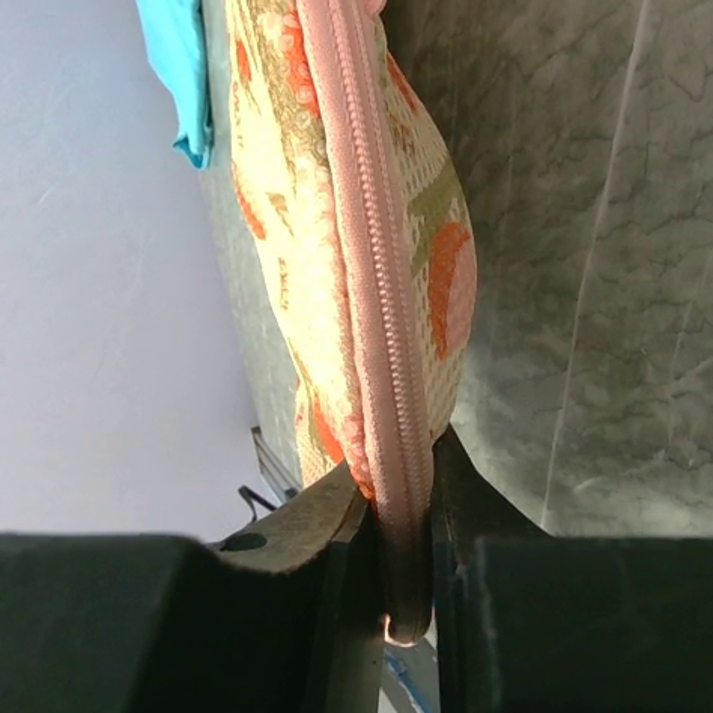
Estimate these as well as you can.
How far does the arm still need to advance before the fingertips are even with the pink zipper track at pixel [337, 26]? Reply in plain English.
2.1 centimetres along the approach axis.
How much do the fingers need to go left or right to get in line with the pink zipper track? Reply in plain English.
Around 1.1 centimetres left.
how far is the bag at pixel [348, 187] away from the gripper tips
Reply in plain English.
My estimate: 7.1 centimetres.
